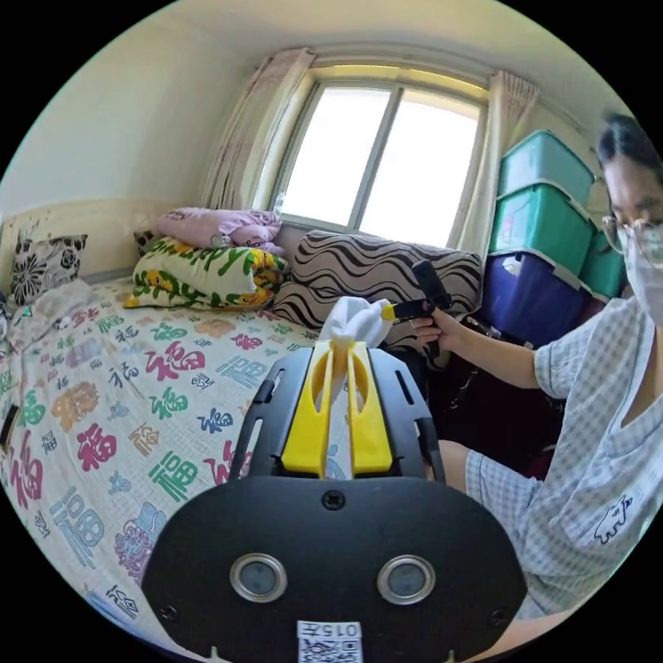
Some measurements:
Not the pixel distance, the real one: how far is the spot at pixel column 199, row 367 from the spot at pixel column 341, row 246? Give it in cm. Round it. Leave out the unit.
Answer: 93
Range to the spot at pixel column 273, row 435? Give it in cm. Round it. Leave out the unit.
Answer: 7
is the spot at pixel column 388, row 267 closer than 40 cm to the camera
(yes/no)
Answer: No
